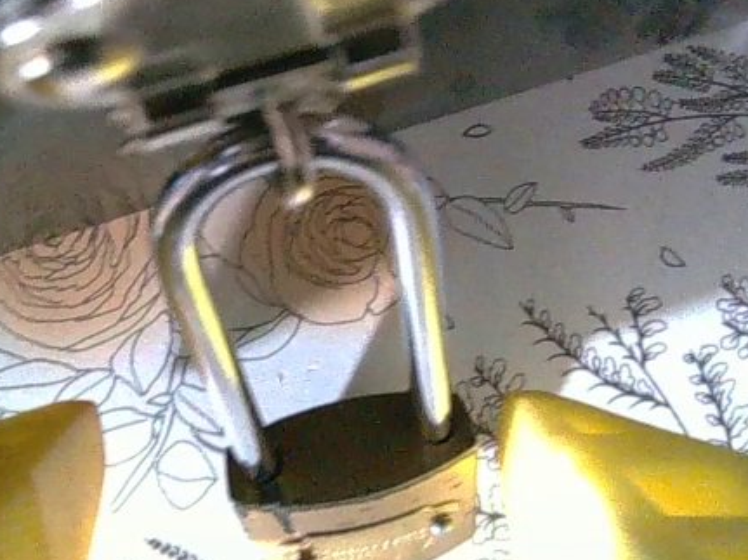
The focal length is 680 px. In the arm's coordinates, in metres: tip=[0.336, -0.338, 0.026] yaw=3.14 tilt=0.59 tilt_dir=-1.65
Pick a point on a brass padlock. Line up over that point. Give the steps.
Brass padlock: at (354, 489)
Spot straight below the gripper: (301, 430)
Error right in the image ≈ 0.006 m
Error up in the image ≈ -0.006 m
Image right, in the arm's axes = (cos(yaw), sin(yaw)) = (cos(3.14), sin(3.14)) = (-1.000, 0.002)
Image up, in the arm's axes = (-sin(yaw), cos(yaw)) = (-0.002, -1.000)
Move = error right * image right + error up * image up = 0.006 * (-1.000, 0.002) + (-0.006) * (-0.002, -1.000) = (-0.006, 0.006) m
Target = tip + move = (0.336, -0.338) + (-0.006, 0.006) = (0.330, -0.332) m
Length of the move = sqrt((-0.006)^2 + 0.006^2) = 0.008 m
Already lined up (within 0.02 m)? 0.008 < 0.02, so yes
